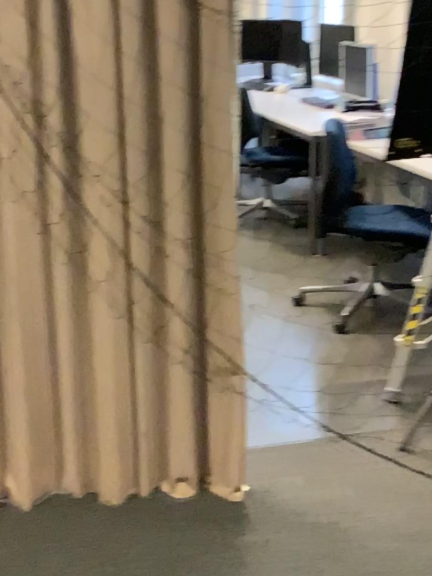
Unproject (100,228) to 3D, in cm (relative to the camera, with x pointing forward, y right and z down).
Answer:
(256, -34, -17)

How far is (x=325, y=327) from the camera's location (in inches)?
161

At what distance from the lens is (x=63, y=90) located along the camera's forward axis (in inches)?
93.1

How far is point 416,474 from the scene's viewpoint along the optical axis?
292 centimetres

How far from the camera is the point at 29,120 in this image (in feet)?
7.89

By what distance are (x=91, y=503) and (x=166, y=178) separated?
1.04m

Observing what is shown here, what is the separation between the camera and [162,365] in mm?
2720

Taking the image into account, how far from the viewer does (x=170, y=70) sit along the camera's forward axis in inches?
97.6

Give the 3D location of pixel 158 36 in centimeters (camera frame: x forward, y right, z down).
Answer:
(244, -16, -71)

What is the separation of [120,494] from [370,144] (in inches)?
97.3

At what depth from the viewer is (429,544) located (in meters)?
2.58

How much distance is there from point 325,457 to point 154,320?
31.1 inches

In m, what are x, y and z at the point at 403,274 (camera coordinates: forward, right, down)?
(4.32, 0.90, -0.07)

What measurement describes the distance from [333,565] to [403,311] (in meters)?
1.86

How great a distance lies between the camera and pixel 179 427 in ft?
9.03

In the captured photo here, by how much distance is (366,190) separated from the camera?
4.39m
